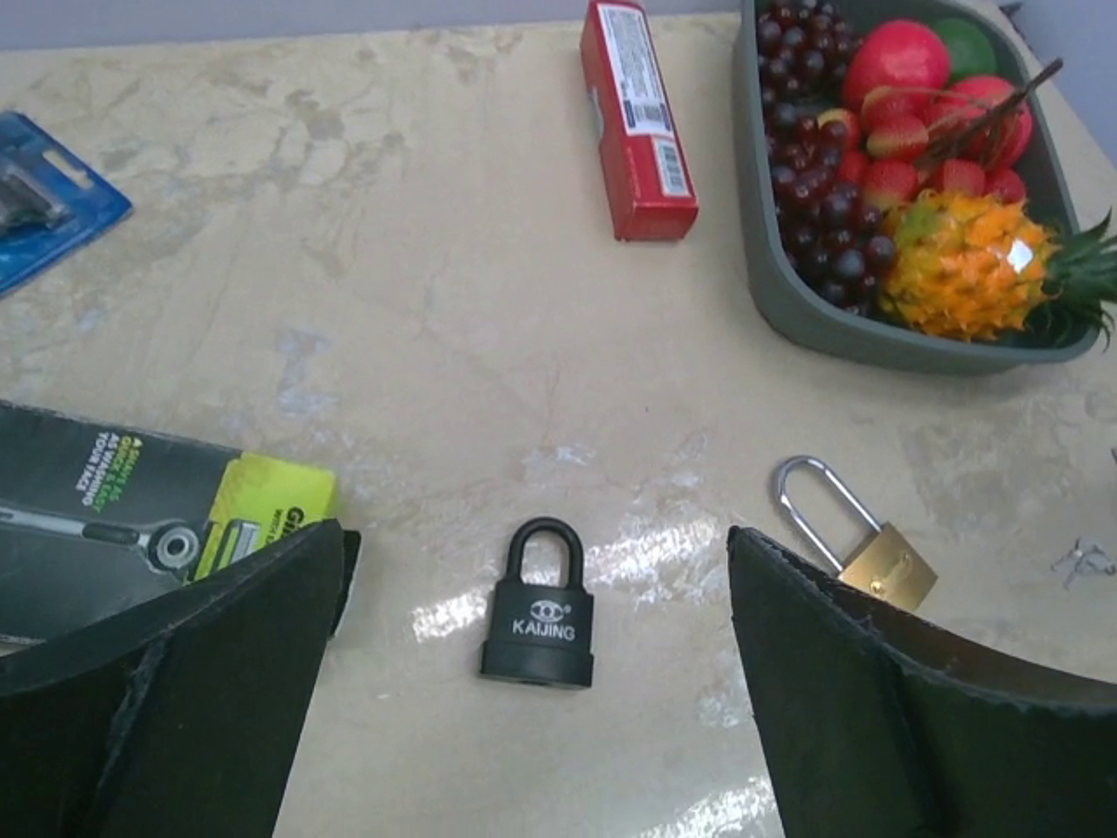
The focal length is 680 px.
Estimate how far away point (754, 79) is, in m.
0.477
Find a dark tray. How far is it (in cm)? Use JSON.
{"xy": [808, 322], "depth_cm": 43.7}
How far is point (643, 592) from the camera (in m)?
0.387
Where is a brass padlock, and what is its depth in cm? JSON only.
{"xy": [885, 568], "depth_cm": 41.1}
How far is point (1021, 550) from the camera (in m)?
0.455
